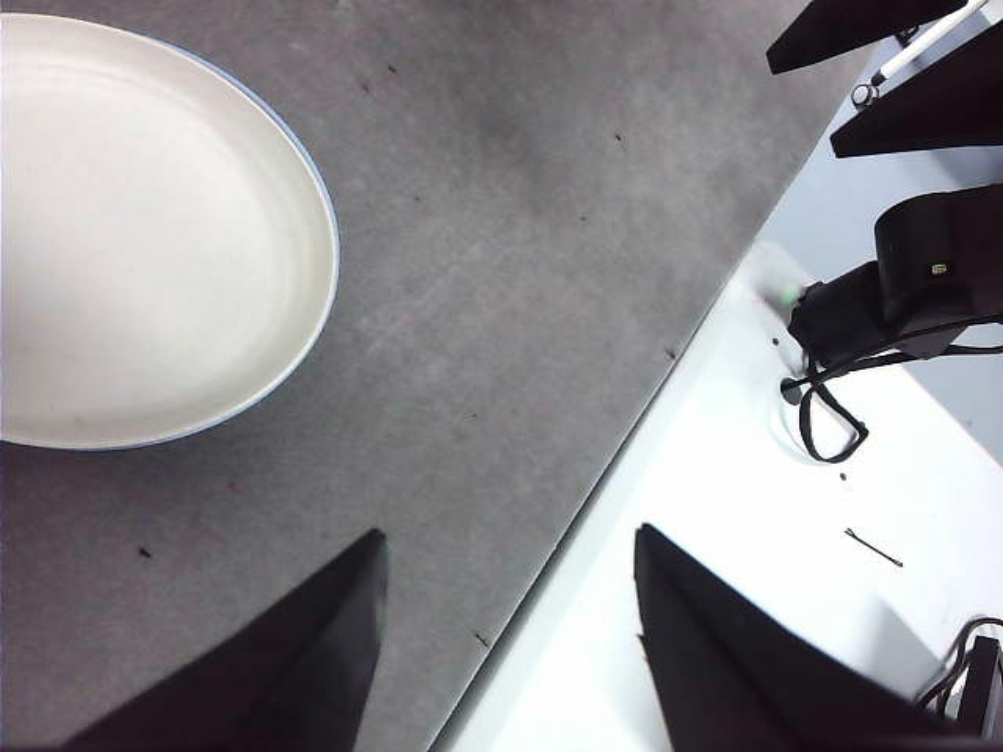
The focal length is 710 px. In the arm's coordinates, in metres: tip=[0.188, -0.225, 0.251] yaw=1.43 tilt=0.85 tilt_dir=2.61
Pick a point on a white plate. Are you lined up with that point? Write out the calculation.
White plate: at (143, 235)
Where the gripper would land if lowered straight down: (310, 633)
Offset right in the picture ≈ -0.096 m
Offset up in the picture ≈ 0.168 m
Picture right, in the arm's axes = (cos(yaw), sin(yaw)) = (cos(1.43), sin(1.43)) = (0.140, 0.990)
Picture up, in the arm's axes = (-sin(yaw), cos(yaw)) = (-0.990, 0.140)
Move = offset right × picture right + offset up × picture up = -0.096 × (0.140, 0.990) + 0.168 × (-0.990, 0.140) = (-0.180, -0.072) m
New position = tip + move = (0.188, -0.225) + (-0.180, -0.072) = (0.008, -0.297) m
Length of the move = √((-0.180)² + (-0.072)²) = 0.194 m
Lined up (within 0.02 m)? 0.194 ≥ 0.02, so no
